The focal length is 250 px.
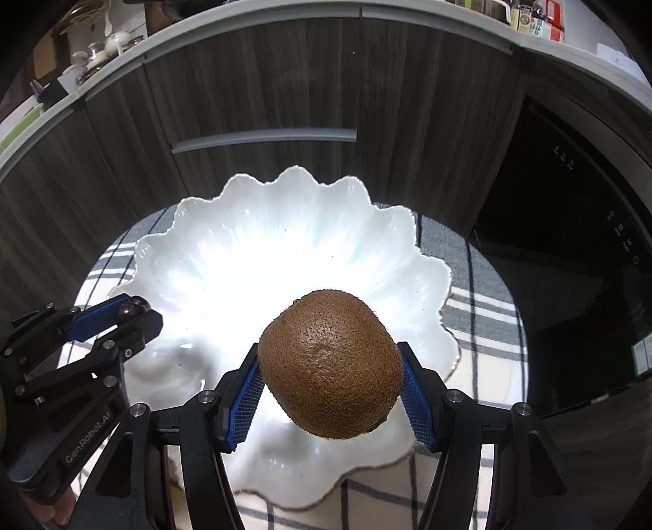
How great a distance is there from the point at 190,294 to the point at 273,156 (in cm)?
55.2

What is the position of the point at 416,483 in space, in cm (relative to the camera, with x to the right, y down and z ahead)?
(6.9, 16.0, 14.2)

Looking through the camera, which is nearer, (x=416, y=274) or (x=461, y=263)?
(x=416, y=274)

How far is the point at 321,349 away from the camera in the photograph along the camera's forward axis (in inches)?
3.14

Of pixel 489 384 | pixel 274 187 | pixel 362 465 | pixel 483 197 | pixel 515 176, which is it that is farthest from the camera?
pixel 483 197

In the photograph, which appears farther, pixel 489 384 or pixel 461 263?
pixel 461 263

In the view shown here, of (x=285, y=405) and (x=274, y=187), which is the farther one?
(x=274, y=187)

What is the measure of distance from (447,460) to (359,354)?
4.4 cm

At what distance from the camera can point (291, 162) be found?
65.5 cm

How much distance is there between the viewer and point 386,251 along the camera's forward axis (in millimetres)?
216

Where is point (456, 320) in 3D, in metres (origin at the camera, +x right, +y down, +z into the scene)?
(0.123, 0.038, 0.221)

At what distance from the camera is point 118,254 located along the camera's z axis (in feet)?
0.924

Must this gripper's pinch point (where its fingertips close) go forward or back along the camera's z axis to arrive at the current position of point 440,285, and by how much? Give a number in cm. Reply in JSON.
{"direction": "forward", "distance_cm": 3.8}

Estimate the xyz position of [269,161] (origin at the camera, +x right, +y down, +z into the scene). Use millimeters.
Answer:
(-174, -347, 658)

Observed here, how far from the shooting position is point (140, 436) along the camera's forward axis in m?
0.048

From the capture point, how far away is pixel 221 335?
0.698 feet

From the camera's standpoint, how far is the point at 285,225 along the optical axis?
0.257 meters

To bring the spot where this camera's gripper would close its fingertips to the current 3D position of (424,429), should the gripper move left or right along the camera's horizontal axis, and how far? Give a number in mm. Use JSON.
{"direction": "right", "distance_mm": 30}

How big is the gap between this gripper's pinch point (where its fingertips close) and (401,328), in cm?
8.3

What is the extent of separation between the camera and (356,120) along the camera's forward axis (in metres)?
0.531

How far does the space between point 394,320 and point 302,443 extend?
0.392 ft

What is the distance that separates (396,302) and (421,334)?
3.9 centimetres

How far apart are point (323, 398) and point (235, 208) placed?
0.747ft

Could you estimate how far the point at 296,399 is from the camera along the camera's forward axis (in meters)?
0.079

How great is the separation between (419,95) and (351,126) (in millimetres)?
192

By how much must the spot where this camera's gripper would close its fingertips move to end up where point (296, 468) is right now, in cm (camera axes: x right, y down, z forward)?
(-2.3, 8.6, 0.1)

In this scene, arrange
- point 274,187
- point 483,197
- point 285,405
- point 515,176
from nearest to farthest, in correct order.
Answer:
point 285,405 < point 274,187 < point 515,176 < point 483,197
